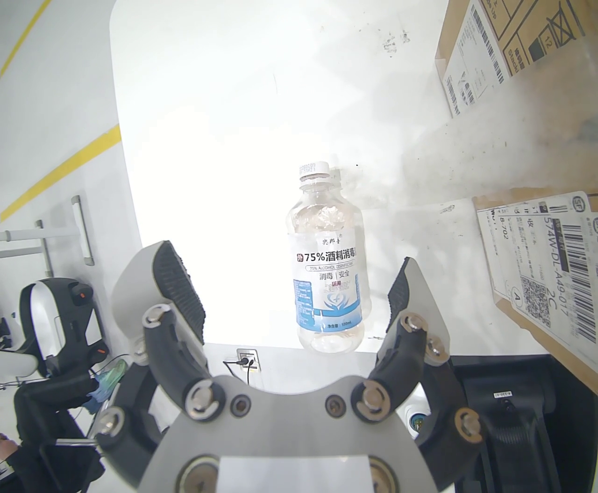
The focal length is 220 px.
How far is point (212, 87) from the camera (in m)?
0.275
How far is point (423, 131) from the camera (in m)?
0.201
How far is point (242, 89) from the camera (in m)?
0.261
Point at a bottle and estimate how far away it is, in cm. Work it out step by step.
Position in the image: (324, 226)
Endpoints: (318, 161), (337, 353)
Size in the image = sqrt((337 - 318)^2 + (353 - 161)^2) = 193 px
True size ≈ 17.4 cm
Depth = focal length * true size / size in the image = 220 * 17.4 / 193 = 19.8 cm
